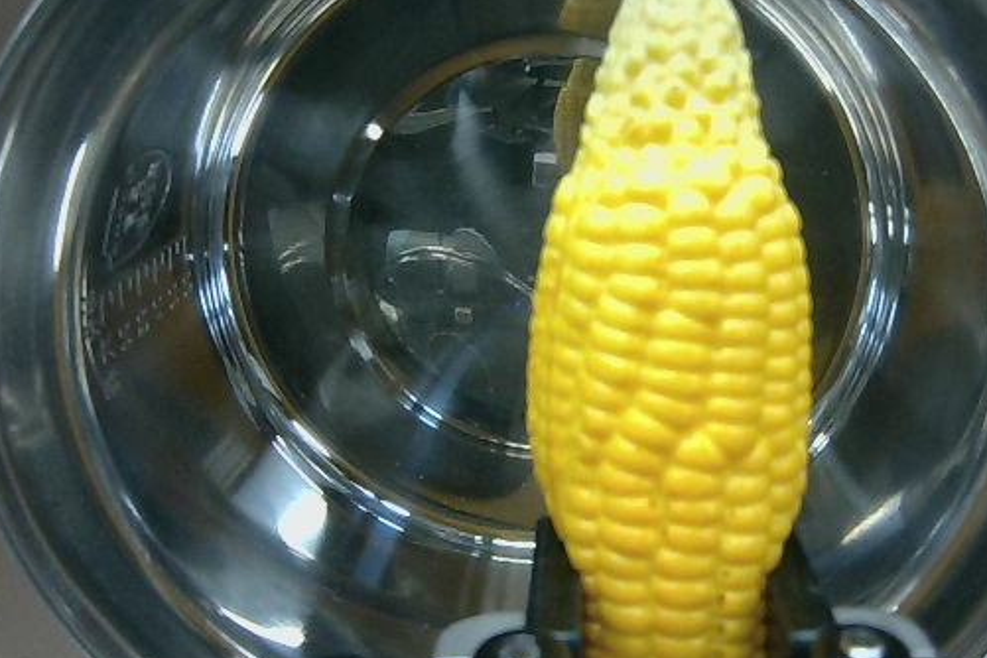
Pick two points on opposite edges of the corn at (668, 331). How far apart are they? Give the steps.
Real span ~ 4.2 cm
Endpoints: (530, 331), (810, 331)
Span in the image = 810 - 530 = 280 px
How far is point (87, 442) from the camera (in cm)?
20.2
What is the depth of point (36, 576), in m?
0.19
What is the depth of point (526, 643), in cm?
11.4
